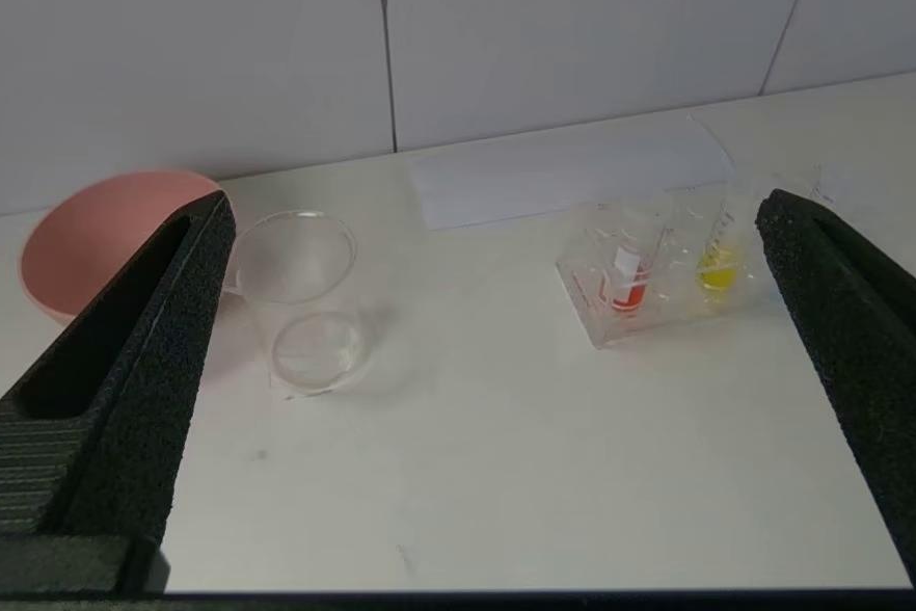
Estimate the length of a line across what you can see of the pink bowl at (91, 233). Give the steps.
Actual size ≈ 13.3 cm
Edges: (29, 294), (166, 170)
Size in pixels = √((166 - 29)² + (294 - 170)²) = 185 px
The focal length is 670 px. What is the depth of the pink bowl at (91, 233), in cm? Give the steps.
Depth = focal length · actual size / size in pixels = 670 · 13.3 / 185 = 48.2 cm
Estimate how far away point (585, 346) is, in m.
0.497
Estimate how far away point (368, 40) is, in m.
0.565
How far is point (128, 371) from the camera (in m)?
0.079
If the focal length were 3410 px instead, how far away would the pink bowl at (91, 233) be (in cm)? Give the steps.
Depth = focal length · actual size / size in pixels = 3410 · 13.3 / 185 = 245.2 cm
